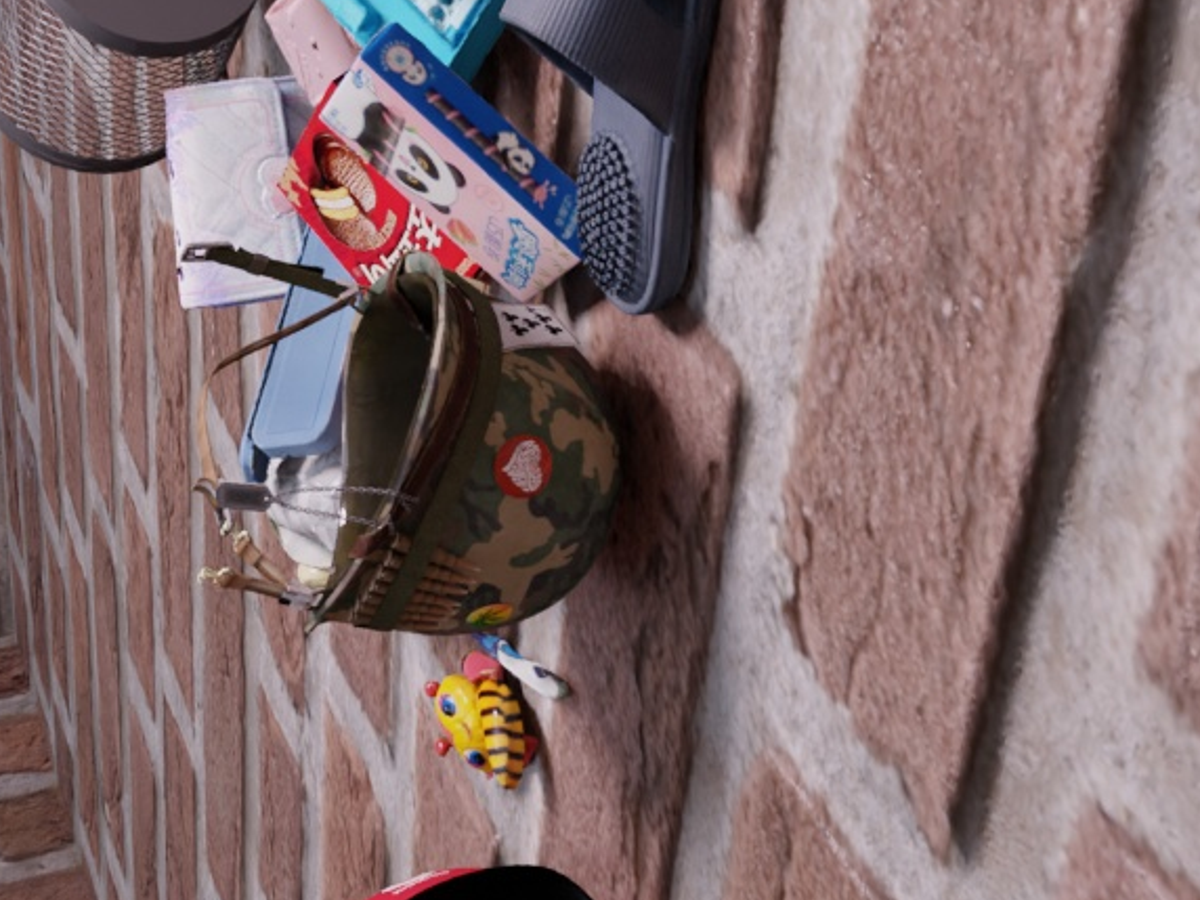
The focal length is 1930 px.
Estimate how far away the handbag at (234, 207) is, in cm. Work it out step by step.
Endpoints: (231, 80), (236, 305)
Real size ≈ 15.9 cm
Size in the image = √((236 − 231)² + (305 − 80)²) = 225 px
Distance = focal length × real size / size in the image = 1930 × 15.9 / 225 = 136.4 cm
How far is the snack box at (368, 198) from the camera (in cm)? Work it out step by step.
Endpoints: (309, 121), (484, 282)
Real size ≈ 14.1 cm
Size in the image = √((484 − 309)² + (282 − 121)²) = 238 px
Distance = focal length × real size / size in the image = 1930 × 14.1 / 238 = 114.3 cm
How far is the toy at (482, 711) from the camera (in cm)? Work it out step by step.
Endpoints: (436, 679), (514, 789)
Real size ≈ 8.3 cm
Size in the image = √((514 − 436)² + (789 − 679)²) = 135 px
Distance = focal length × real size / size in the image = 1930 × 8.3 / 135 = 118.7 cm
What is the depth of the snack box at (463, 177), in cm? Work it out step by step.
Endpoints: (352, 64), (574, 266)
Real size ≈ 15.6 cm
Size in the image = √((574 − 352)² + (266 − 64)²) = 300 px
Distance = focal length × real size / size in the image = 1930 × 15.6 / 300 = 100.4 cm
